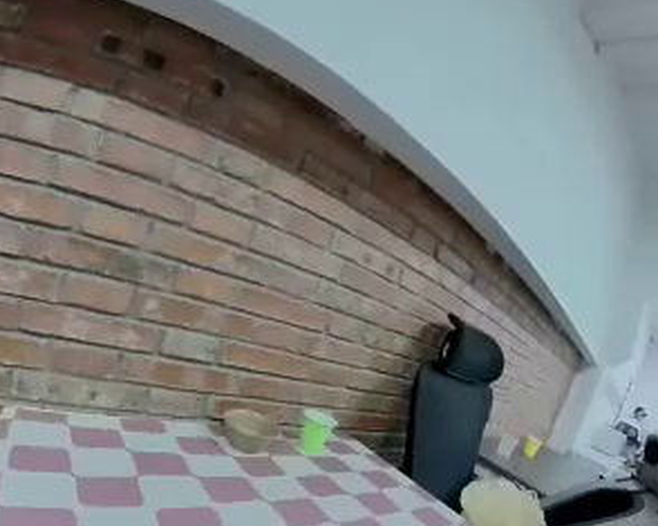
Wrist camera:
distance camera point (144, 153) 548 mm
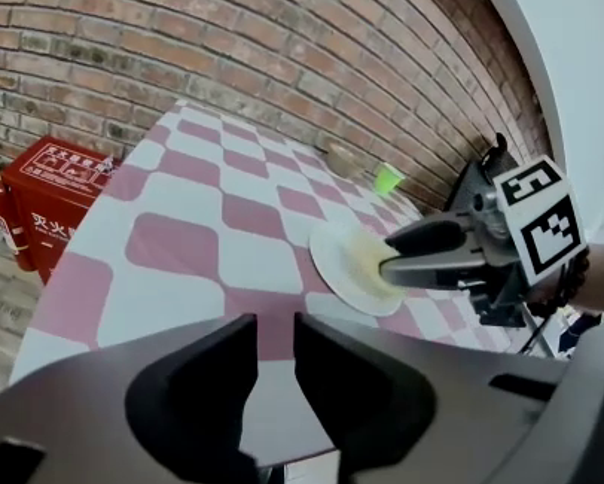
distance camera point (110, 230) 164 mm
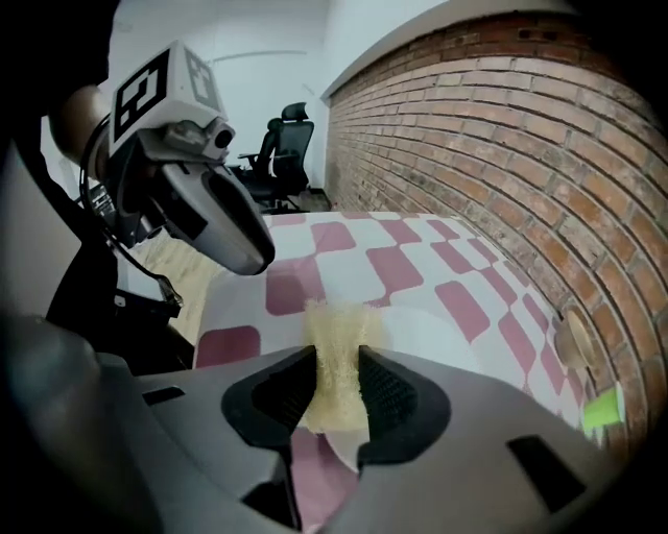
distance camera point (264, 288) 173 mm
